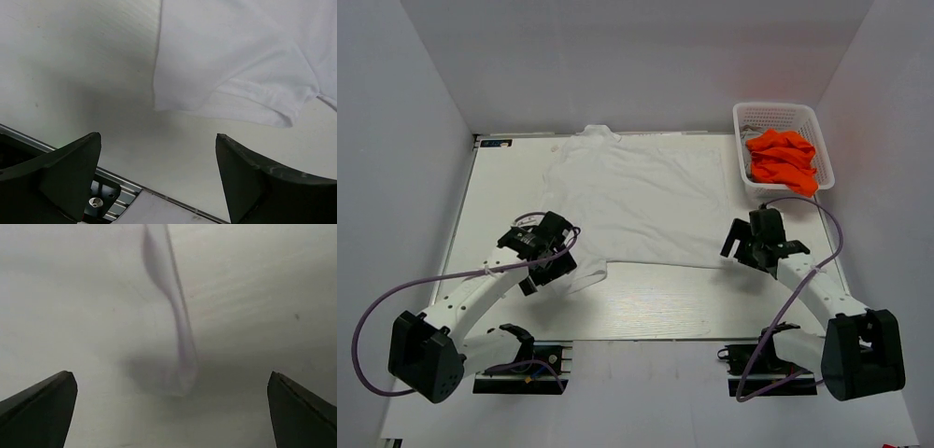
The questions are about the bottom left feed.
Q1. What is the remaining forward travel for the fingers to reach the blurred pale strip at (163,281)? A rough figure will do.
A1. 5 cm

